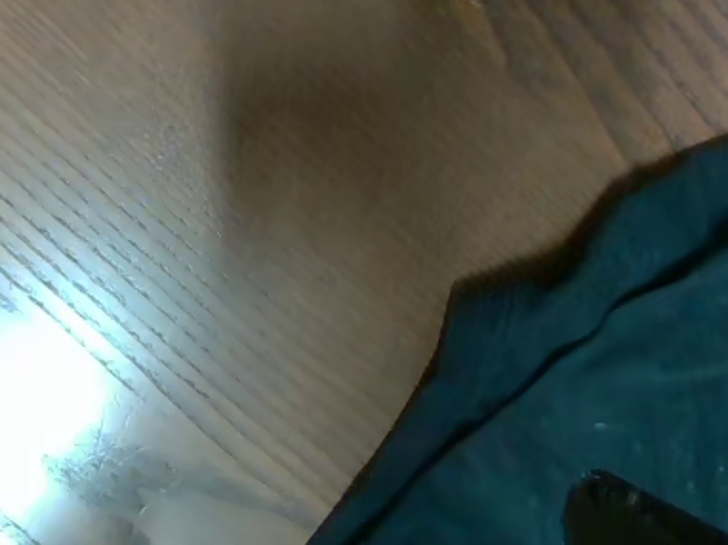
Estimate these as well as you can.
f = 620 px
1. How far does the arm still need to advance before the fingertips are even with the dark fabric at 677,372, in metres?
0.142 m
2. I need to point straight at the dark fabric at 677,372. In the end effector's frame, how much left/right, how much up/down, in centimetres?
right by 16.6 cm, down by 7.1 cm
